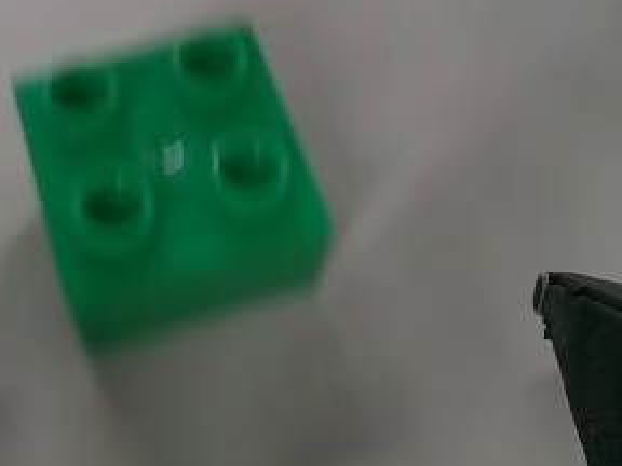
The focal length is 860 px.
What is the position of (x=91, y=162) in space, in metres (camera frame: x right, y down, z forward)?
(-0.026, -0.008, 0.100)

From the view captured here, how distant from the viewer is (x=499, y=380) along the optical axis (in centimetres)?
10.7

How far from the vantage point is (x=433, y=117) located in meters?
0.127

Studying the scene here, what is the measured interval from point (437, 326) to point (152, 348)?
3.6cm

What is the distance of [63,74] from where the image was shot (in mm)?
103

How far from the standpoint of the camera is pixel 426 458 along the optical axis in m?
0.102

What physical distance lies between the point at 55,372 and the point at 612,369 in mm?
64

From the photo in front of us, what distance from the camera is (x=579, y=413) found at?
0.102 m

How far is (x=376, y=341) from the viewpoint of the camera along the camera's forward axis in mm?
110

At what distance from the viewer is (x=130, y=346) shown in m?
0.107

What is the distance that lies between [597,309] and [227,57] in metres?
0.053

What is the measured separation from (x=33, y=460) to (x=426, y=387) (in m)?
0.048

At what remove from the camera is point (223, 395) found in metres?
0.105

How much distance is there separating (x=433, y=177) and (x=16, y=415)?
6.4cm

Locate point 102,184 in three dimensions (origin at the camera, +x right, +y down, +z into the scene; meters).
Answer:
(-0.024, -0.006, 0.098)

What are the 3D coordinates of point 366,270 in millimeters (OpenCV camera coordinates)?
(7, 5, 114)

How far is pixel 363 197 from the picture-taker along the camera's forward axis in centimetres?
12.0
